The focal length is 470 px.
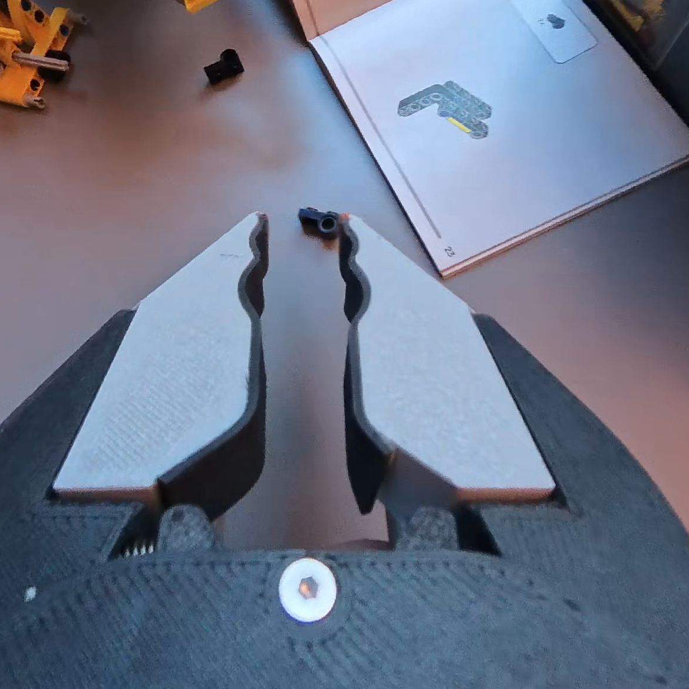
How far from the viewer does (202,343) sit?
86 millimetres

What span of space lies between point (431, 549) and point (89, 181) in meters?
0.199

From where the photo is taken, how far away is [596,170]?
0.554 ft

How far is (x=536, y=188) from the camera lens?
17.0 cm

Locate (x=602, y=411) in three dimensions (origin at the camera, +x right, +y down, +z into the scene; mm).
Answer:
(79, 17, 161)

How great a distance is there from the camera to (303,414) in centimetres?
16.8

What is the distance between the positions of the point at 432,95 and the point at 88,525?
181 mm

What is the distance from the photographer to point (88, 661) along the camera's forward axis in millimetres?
49

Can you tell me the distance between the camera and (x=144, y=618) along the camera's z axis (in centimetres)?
5.2

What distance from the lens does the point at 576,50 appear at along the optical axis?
174 mm

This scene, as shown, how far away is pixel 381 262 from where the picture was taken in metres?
0.110

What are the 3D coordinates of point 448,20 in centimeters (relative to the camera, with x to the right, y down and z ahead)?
(4.2, -13.6, 18.0)

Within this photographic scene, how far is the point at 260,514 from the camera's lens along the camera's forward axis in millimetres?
165

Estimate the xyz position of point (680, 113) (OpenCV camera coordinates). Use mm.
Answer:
(118, -84, 167)
